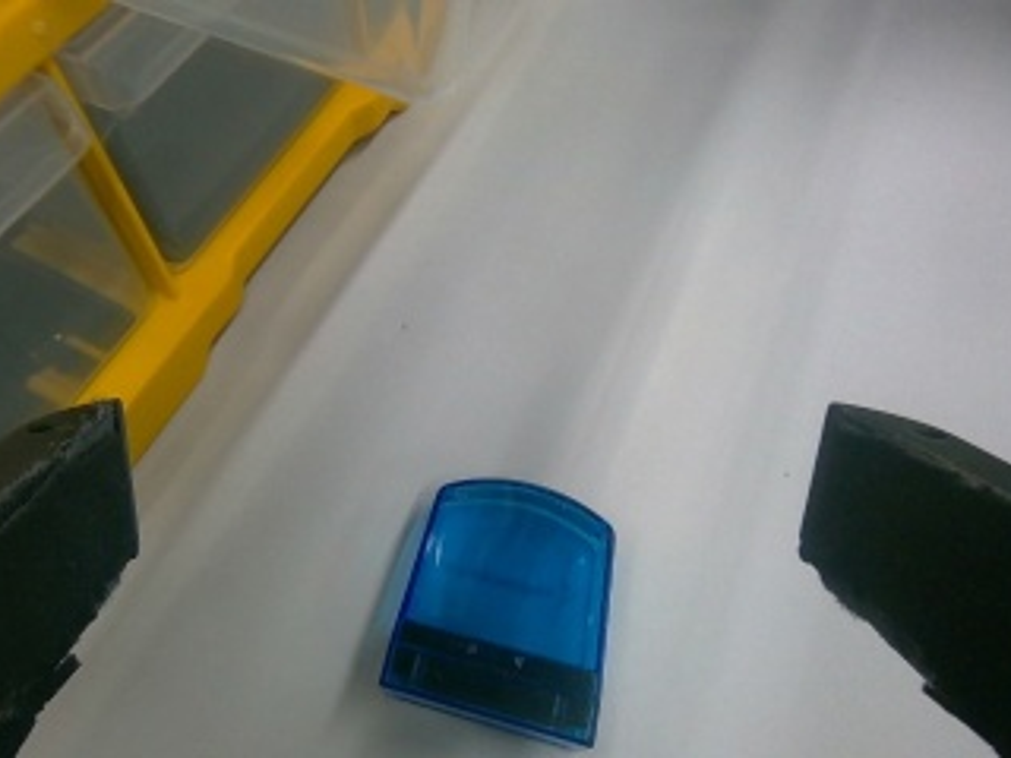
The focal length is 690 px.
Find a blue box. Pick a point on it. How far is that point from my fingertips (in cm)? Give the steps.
Where the fingertips would meet: at (466, 424), depth ≈ 11.4 cm
Blue box: at (500, 607), depth ≈ 16.8 cm
Ahead = object depth − fingertip depth = 16.8 − 11.4 = 5.4 cm
Right of the fingertips ≈ 1.3 cm
Down from the fingertips ≈ 4.9 cm
Straight-line distance = √(ahead² + right² + down²) = √(5.4² + 1.3² + 4.9²) = 7.4 cm
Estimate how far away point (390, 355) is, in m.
0.232
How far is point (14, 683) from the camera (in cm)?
6.4
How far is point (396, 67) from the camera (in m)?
0.105
